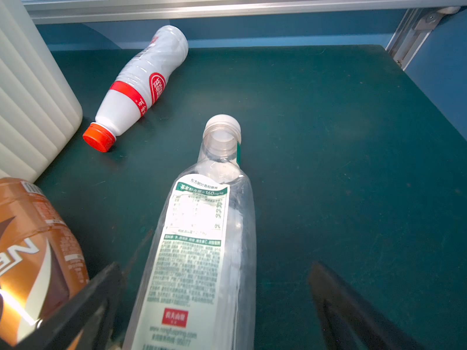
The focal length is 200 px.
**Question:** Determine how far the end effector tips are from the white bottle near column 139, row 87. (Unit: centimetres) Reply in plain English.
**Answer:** That's about 22.4cm.

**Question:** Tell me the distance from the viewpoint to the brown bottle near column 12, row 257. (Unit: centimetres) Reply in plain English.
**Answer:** It's 11.8cm away.

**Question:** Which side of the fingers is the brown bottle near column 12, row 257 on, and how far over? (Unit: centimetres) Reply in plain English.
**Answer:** Estimate: 11.8cm to the left.

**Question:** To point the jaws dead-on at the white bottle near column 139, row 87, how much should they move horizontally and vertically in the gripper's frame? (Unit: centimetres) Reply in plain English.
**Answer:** Go 8.8cm to the left and 5.4cm up.

